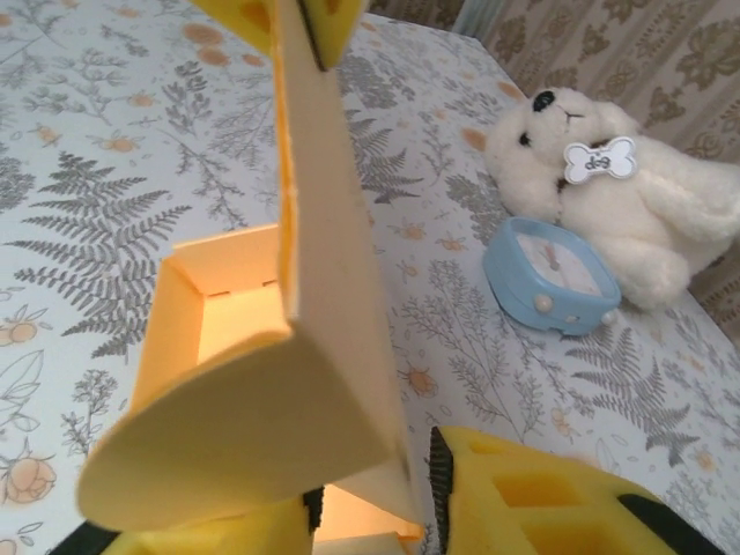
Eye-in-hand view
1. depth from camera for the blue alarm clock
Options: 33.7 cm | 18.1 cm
33.7 cm
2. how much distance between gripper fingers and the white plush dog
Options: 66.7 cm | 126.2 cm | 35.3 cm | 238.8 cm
35.3 cm
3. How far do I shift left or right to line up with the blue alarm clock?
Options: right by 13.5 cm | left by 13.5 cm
right by 13.5 cm
